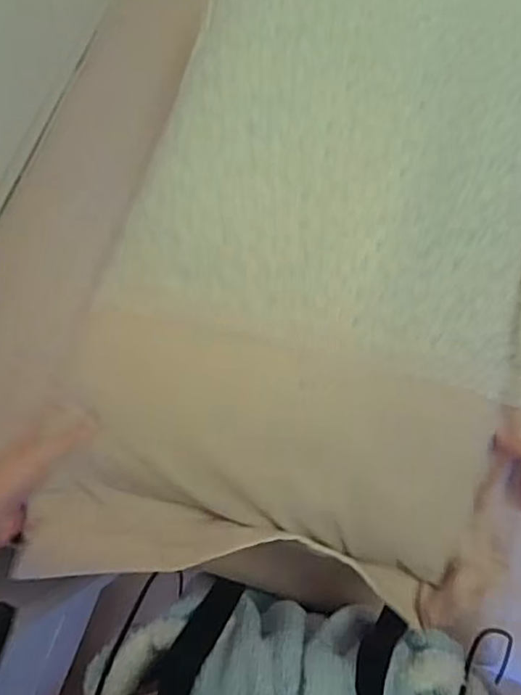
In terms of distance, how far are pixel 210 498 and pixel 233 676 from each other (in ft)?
0.457

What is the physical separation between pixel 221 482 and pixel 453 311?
283mm

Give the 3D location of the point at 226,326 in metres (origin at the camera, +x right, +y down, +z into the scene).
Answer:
(-0.029, -0.025, 0.535)

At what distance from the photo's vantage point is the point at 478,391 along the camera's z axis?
53.9cm

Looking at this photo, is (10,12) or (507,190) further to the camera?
(10,12)

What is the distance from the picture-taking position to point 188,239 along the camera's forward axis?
20.79 inches

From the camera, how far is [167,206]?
52.6cm

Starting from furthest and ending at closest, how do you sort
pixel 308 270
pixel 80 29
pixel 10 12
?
1. pixel 80 29
2. pixel 10 12
3. pixel 308 270

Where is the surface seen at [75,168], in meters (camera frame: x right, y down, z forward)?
(-0.321, -0.329, 0.985)

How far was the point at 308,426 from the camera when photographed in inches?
21.09

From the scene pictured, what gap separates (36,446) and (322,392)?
257 mm

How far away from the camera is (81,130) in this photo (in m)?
0.963

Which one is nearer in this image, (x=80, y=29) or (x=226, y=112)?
(x=226, y=112)

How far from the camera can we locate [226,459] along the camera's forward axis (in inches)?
21.43

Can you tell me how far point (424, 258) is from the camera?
540 mm

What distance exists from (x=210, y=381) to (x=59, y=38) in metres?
0.685

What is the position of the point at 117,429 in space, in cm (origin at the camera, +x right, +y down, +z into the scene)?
(-12.5, 6.9, 53.9)

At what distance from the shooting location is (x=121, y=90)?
1.001 metres

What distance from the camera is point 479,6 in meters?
0.547

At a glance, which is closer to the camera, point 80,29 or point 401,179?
point 401,179

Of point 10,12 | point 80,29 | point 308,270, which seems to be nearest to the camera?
point 308,270

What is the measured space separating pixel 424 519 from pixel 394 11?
54.9 centimetres

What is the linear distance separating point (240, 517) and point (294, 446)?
3.27 inches
